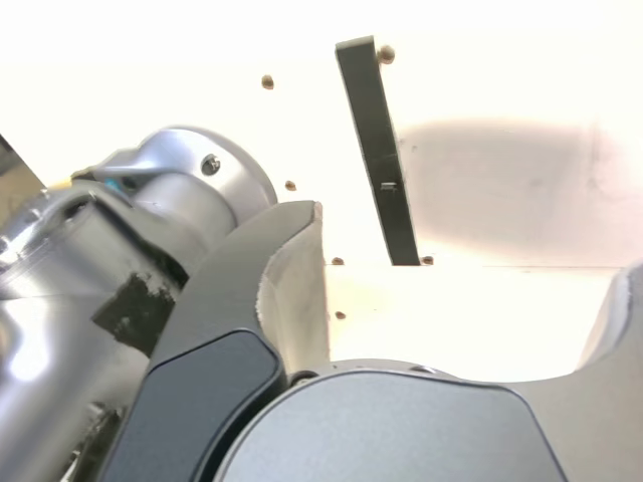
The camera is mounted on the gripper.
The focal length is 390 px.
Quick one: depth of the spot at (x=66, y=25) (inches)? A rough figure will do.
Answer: 9 in
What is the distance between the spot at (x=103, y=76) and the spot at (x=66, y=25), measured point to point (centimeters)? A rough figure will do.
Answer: 3 cm
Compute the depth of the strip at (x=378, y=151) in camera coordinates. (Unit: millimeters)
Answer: 218 mm
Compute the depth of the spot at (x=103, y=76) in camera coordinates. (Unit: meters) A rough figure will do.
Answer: 0.24 m
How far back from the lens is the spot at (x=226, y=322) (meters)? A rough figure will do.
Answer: 0.08 m
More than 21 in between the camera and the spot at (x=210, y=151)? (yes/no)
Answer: No
